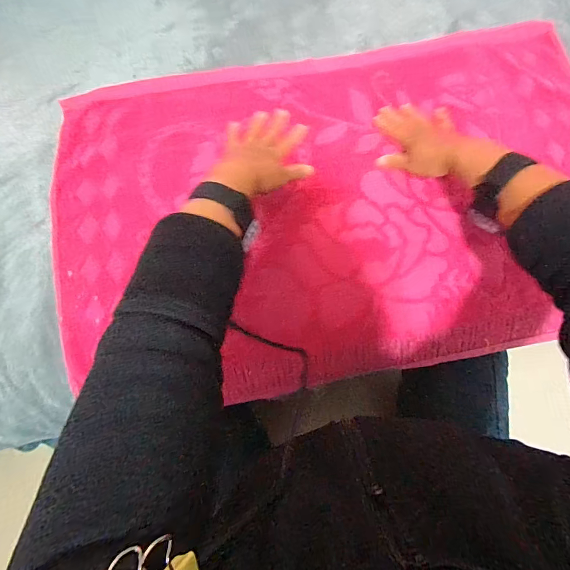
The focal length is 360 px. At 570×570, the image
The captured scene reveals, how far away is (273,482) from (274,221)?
0.282 metres

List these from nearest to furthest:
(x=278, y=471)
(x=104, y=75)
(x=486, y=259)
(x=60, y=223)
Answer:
(x=278, y=471) → (x=486, y=259) → (x=60, y=223) → (x=104, y=75)

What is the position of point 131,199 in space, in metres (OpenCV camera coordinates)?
(-0.198, -0.114, 0.487)

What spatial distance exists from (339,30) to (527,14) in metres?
0.297

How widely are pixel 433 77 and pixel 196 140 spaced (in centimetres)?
35.6

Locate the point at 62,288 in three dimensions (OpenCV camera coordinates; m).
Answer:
(-0.269, 0.001, 0.468)

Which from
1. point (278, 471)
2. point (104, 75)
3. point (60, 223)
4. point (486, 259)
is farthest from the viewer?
point (104, 75)

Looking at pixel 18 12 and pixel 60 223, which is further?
pixel 18 12

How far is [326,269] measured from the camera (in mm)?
451

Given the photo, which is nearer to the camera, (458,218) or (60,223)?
(458,218)

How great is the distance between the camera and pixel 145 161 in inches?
19.59

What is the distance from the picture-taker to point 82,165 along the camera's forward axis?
50.2cm

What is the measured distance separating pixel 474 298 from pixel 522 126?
0.264 metres

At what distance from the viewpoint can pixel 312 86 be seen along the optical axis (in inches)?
20.19

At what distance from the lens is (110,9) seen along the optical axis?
569mm

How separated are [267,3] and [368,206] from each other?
15.27 inches

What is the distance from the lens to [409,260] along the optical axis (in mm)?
442

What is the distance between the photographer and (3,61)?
556 millimetres

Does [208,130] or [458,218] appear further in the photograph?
[208,130]

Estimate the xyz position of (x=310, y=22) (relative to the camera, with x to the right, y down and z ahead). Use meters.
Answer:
(0.043, -0.420, 0.550)

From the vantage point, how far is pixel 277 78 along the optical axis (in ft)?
1.716

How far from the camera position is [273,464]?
0.330 metres

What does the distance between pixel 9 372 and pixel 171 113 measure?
384 mm
